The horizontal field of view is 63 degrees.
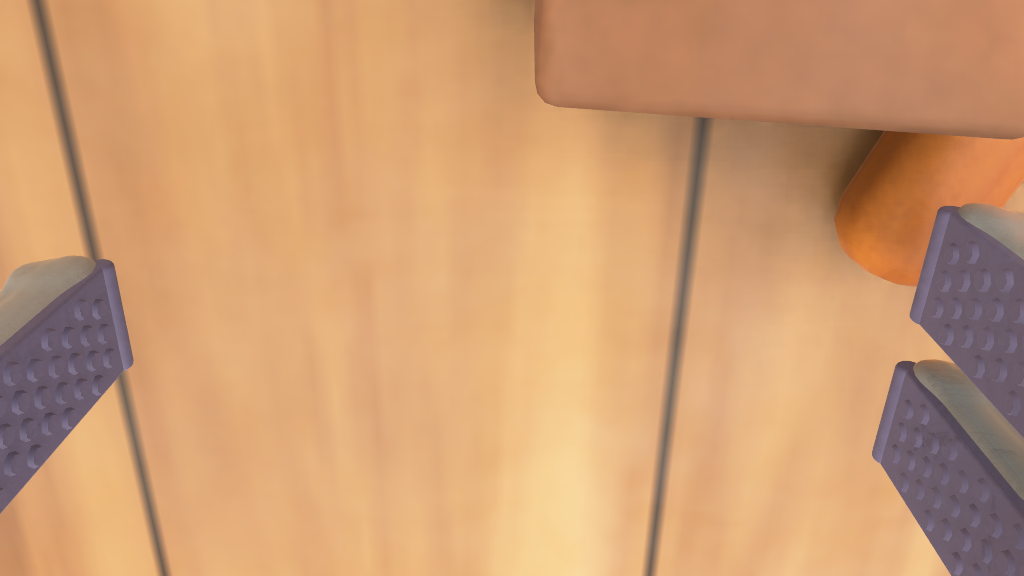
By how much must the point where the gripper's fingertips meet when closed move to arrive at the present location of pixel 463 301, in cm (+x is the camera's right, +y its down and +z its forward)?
(-1.0, -0.3, 4.2)

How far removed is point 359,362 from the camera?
0.18 meters

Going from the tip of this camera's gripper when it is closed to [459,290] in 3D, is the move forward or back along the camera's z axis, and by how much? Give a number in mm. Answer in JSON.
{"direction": "forward", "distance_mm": 41}

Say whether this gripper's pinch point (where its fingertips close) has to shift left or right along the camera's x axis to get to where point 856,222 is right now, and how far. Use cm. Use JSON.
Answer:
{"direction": "right", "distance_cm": 6.0}

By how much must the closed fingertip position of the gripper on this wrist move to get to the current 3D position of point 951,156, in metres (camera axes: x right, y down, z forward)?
(0.071, -0.027, 0.005)

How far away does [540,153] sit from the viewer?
0.16 meters

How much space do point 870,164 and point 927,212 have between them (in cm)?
1.4

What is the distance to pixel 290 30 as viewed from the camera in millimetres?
149

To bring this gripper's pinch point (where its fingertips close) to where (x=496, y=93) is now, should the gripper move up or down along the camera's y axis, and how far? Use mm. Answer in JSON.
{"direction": "up", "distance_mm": 41}

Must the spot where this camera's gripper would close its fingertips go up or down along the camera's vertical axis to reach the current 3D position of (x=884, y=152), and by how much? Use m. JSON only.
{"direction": "up", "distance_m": 0.029}

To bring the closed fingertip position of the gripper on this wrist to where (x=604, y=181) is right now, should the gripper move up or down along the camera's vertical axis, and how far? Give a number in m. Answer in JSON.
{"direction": "up", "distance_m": 0.026}

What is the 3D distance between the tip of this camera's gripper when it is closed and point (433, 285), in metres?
0.04

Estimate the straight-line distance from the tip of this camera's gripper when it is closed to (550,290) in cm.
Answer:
4.2

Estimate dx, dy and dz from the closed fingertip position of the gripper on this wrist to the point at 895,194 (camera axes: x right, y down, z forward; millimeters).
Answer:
(65, -21, 11)

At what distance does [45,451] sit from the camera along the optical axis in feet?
0.36

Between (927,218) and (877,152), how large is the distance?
1.5cm

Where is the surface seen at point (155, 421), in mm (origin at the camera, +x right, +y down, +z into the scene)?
(-80, 30, 187)

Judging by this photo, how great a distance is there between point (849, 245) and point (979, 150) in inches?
1.01

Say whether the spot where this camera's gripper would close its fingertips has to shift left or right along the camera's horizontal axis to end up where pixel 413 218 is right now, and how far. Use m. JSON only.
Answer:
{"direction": "left", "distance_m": 0.020}

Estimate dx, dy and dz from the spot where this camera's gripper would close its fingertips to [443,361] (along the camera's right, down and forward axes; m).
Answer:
(-0.015, 0.010, 0.049)
